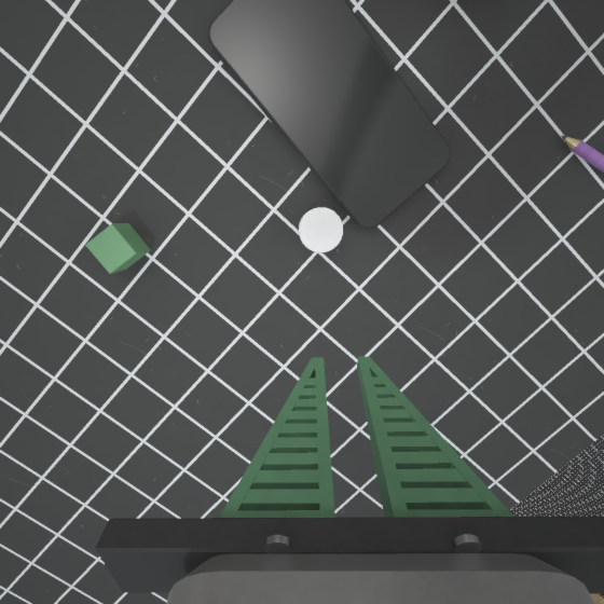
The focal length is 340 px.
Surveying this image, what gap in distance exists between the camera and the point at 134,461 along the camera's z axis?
10.39 inches

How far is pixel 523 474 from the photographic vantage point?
0.902ft

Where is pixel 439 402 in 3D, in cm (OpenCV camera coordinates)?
(10.5, 7.7, 25.8)

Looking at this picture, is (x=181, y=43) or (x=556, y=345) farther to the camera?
(x=556, y=345)

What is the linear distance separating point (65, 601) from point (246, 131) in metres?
0.42

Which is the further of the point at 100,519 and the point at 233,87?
the point at 100,519

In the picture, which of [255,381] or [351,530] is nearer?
[351,530]

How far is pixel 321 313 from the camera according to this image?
23.9 centimetres

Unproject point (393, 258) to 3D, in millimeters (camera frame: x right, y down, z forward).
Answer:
(62, -30, 231)

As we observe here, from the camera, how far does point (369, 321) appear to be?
24.1cm

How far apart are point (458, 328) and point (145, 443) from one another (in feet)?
0.82

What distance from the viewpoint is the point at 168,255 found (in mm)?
227

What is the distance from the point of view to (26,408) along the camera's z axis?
0.823ft

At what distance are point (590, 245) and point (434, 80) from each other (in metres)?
0.15

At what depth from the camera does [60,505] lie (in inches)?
10.71

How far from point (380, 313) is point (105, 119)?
0.21 metres

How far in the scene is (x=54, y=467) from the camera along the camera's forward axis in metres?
0.26
